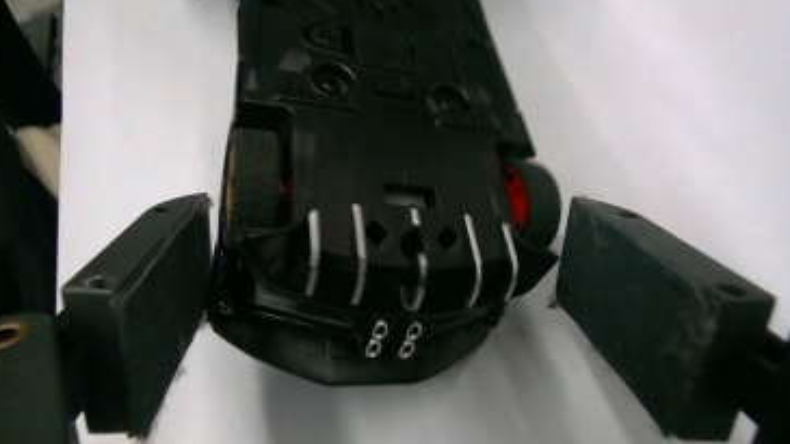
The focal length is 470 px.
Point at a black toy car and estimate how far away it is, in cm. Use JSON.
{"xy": [388, 224], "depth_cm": 7.4}
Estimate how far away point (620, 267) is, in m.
0.08
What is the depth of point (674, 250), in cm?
7.0
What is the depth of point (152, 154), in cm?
15.6
